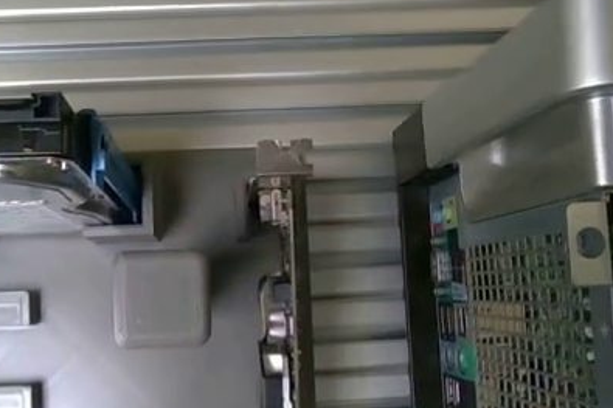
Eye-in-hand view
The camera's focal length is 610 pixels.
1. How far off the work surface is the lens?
about 32.8 cm
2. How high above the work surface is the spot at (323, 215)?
about 0.0 cm
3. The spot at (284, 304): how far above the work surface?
about 8.1 cm
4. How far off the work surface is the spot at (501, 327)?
about 8.4 cm
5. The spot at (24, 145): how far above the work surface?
about 15.7 cm
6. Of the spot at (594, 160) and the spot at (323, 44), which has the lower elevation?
the spot at (323, 44)
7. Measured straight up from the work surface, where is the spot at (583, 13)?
about 16.7 cm
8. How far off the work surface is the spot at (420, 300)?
about 1.7 cm
